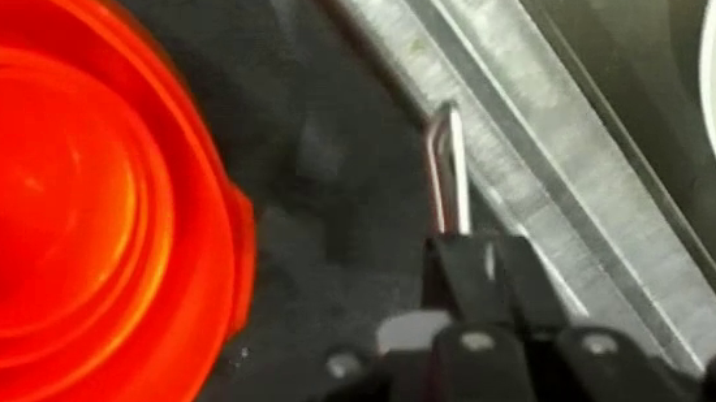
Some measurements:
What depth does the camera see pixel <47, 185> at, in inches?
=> It's 9.9 in away.
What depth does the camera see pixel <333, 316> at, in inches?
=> It's 12.1 in away.
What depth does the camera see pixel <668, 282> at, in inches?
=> It's 12.2 in away.
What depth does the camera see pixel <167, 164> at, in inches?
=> It's 8.6 in away.
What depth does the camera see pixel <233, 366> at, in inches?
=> It's 12.2 in away.
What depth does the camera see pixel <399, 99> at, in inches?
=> It's 10.9 in away.
